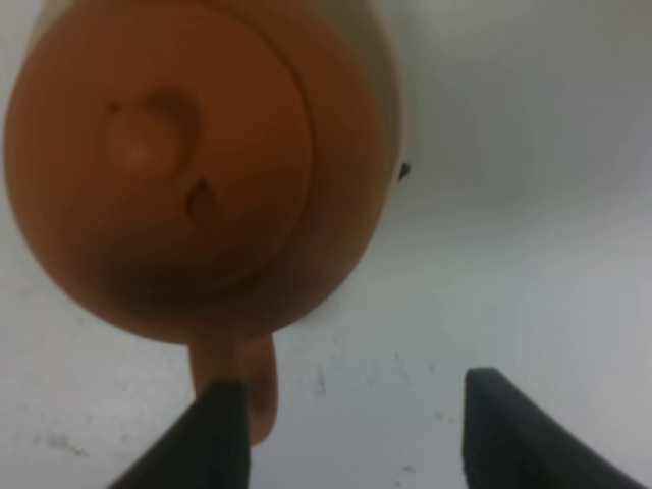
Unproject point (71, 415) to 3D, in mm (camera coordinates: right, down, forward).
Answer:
(-83, 55, 203)

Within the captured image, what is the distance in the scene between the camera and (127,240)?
122 mm

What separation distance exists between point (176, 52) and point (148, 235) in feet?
0.12

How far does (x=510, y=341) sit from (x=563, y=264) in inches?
1.16

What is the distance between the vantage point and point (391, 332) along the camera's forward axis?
199mm

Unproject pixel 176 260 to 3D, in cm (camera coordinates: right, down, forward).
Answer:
(-3.0, 0.3, 12.2)

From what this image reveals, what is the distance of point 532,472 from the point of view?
0.293ft

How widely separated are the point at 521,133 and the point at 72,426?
0.17m

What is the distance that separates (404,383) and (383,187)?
83 mm

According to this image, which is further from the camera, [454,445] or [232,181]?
[454,445]

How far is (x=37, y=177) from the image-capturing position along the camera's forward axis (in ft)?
0.40

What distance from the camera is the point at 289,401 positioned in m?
0.20

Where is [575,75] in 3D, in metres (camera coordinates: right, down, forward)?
(0.073, -0.050, 0.184)

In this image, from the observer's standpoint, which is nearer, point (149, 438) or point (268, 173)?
point (268, 173)

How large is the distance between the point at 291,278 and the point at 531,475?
62 millimetres

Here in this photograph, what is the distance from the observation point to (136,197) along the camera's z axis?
0.12 meters

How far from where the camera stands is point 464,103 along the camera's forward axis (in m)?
0.19

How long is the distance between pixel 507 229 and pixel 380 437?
79 millimetres

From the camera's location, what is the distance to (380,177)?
5.59 inches

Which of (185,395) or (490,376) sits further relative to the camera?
(185,395)

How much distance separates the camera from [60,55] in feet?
0.39
